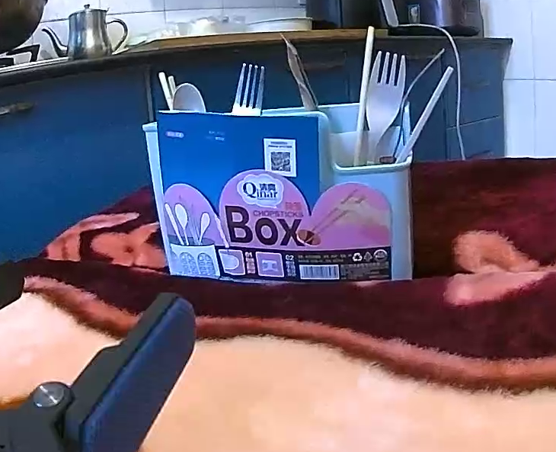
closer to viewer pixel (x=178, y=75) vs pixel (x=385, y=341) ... Pixel (x=385, y=341)
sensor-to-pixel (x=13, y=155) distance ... 633 mm
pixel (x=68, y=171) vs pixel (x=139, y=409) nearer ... Pixel (x=139, y=409)
